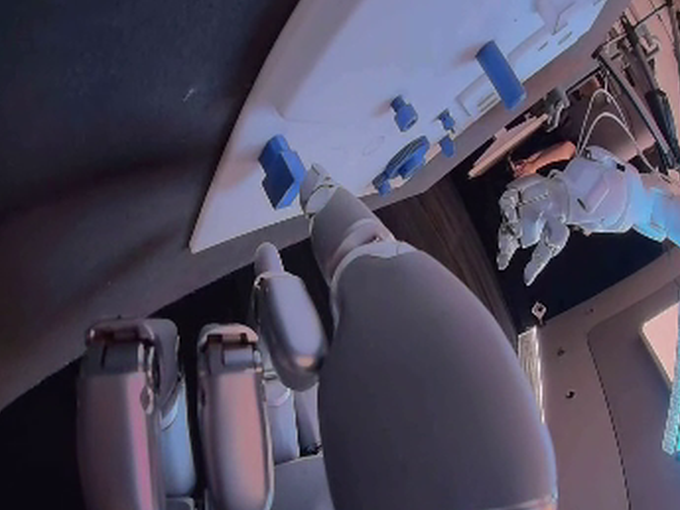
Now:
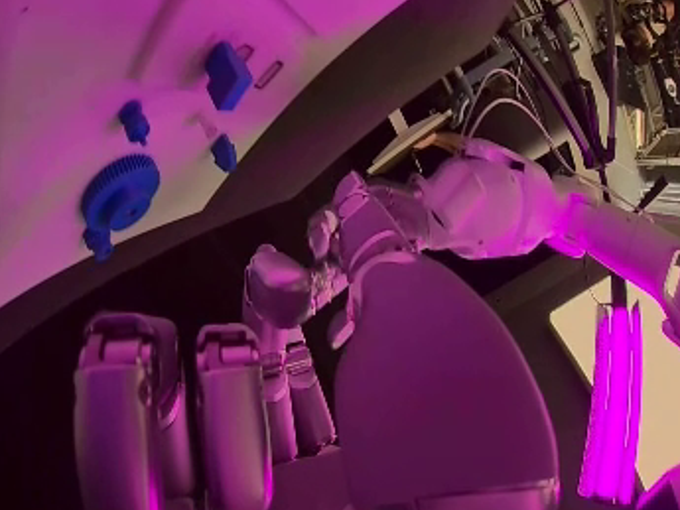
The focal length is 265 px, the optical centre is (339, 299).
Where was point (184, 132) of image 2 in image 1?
[440, 129]
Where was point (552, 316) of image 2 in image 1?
[645, 326]
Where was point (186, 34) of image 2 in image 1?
[484, 87]
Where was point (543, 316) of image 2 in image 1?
[636, 326]
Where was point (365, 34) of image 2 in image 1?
[523, 81]
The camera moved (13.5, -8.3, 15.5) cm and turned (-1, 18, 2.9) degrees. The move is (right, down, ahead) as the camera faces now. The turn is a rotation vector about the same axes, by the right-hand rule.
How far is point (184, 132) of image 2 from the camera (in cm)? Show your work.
Match in image 1: (440, 129)
Lens distortion: too large to triangulate
Depth ≈ 16.0 cm
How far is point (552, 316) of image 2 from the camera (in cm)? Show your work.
Match in image 1: (645, 326)
Lens distortion: too large to triangulate
Depth ≈ 192.1 cm
